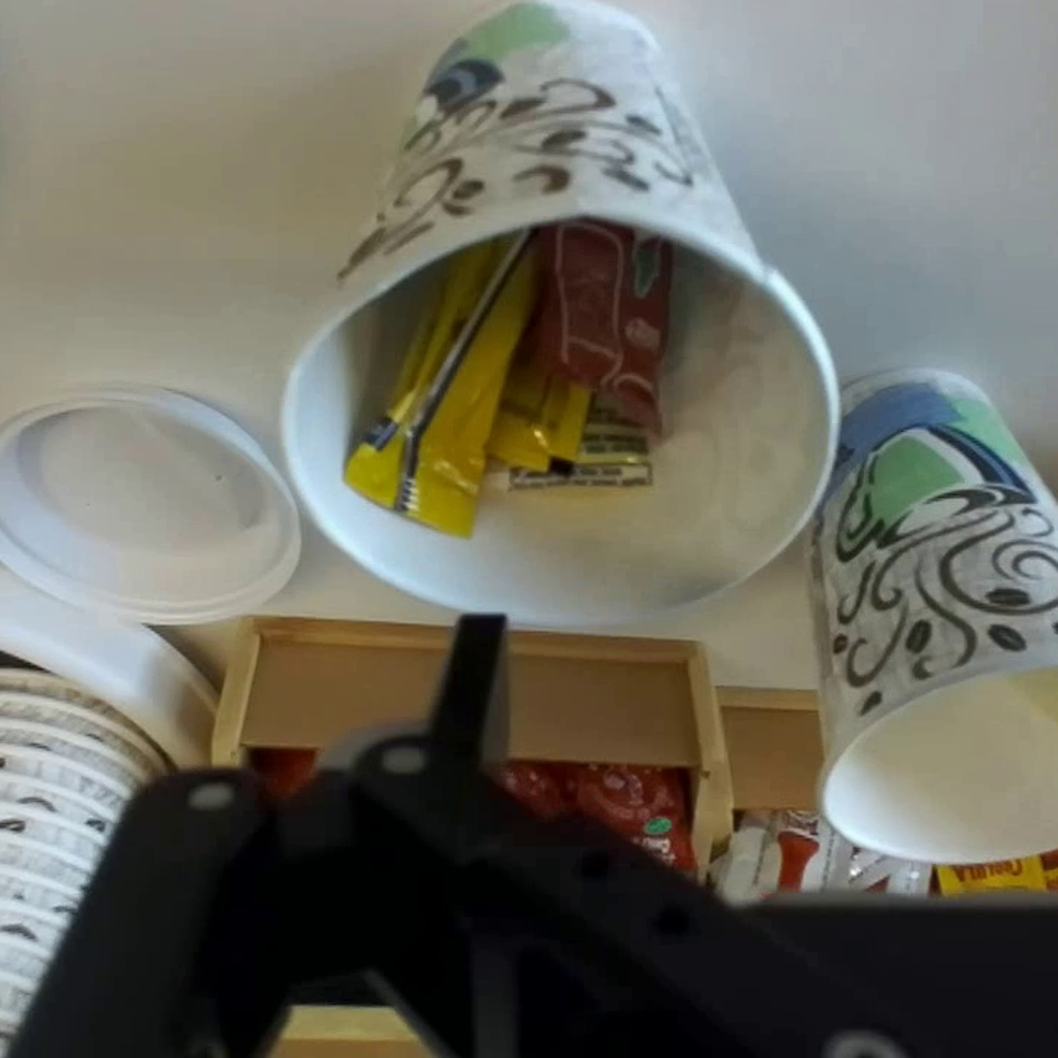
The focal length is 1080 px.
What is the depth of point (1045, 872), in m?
0.389
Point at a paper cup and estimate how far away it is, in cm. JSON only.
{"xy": [966, 600], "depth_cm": 22.8}
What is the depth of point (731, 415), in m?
0.205
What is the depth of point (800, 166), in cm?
25.8
